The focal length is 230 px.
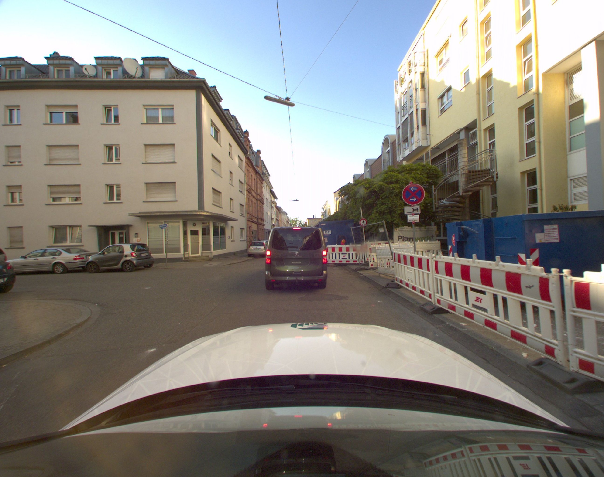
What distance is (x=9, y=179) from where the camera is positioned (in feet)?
51.3

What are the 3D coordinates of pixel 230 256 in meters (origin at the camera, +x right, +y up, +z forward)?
(-7.02, -1.78, 20.92)

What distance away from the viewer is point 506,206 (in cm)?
1085

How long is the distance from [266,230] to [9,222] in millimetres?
29430

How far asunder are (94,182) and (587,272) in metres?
23.2

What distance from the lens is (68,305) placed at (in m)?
5.99

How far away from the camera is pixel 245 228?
27892 mm

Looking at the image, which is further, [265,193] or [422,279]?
[265,193]

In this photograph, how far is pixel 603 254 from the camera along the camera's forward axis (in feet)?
12.3

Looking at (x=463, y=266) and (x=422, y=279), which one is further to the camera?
(x=422, y=279)

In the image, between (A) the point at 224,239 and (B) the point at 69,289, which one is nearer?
(B) the point at 69,289

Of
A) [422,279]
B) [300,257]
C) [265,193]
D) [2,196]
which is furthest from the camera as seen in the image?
[265,193]

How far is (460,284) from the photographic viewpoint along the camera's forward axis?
3.76 metres

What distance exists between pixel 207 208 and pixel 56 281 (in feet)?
29.4

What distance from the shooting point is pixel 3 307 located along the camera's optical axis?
19.0 ft

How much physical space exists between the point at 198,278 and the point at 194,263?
277 inches

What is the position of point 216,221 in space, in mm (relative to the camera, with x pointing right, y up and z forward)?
(-7343, 1274, 18432)

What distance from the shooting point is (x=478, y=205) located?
1354 centimetres

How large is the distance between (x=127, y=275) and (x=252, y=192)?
21.4 m

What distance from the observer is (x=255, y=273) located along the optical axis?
10037mm

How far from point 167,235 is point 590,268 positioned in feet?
55.1

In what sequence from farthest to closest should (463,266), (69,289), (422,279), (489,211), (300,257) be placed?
(489,211) → (69,289) → (300,257) → (422,279) → (463,266)

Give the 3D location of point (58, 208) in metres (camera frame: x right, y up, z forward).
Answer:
(-17.15, 1.99, 15.66)
